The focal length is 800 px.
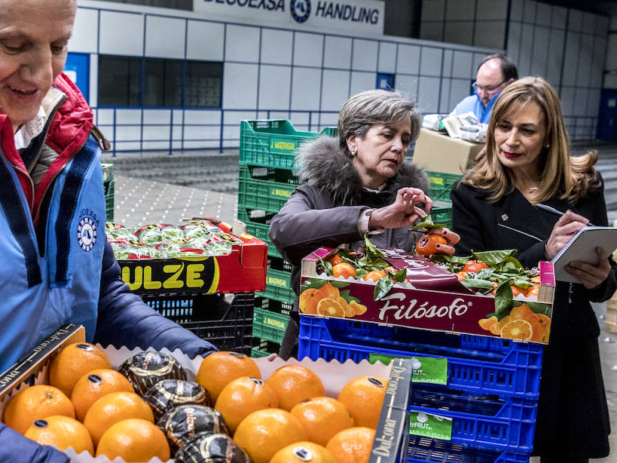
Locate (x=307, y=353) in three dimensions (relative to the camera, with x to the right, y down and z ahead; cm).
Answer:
(0, 35, 227)

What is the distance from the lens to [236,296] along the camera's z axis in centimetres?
313

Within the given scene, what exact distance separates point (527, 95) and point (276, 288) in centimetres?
188

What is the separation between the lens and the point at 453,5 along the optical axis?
91.3 feet

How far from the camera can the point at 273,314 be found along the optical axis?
4393 millimetres

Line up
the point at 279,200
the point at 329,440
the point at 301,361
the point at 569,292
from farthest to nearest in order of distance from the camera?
1. the point at 279,200
2. the point at 569,292
3. the point at 301,361
4. the point at 329,440

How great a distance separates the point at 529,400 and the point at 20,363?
1.42m

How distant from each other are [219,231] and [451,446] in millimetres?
1523

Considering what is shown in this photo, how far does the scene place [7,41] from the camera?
3.98ft

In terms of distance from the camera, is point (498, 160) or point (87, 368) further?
point (498, 160)

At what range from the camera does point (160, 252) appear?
299 centimetres

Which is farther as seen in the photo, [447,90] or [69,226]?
[447,90]

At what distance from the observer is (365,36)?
73.7ft

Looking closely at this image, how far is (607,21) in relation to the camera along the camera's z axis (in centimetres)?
3245

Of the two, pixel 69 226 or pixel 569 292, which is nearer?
pixel 69 226

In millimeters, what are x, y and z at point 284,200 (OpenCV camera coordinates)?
(-139, -173, 4528)

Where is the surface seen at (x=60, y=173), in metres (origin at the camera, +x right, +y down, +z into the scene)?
(-0.44, -0.10, 1.38)

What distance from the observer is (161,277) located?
9.72ft

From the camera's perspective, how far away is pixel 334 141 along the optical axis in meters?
3.06

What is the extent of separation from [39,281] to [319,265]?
115 centimetres

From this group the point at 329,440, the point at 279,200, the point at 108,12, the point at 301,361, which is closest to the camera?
the point at 329,440

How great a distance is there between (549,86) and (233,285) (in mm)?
1396

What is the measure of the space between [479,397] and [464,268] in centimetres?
39
